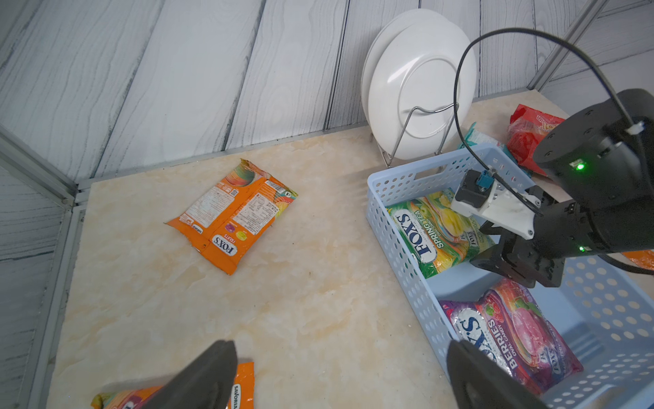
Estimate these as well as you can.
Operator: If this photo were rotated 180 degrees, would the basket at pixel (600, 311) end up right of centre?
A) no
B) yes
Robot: A
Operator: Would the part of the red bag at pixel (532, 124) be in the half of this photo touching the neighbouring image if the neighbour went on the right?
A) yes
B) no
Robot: A
